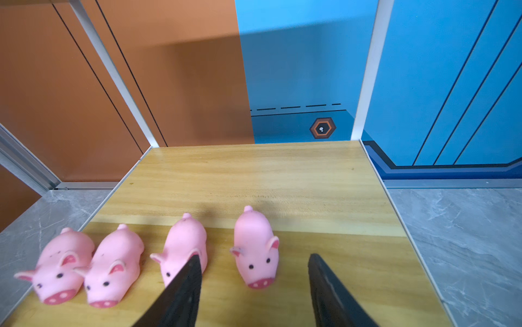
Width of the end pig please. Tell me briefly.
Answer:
Close to 3.1 cm.
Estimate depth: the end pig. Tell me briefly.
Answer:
It's 11.7 cm away.
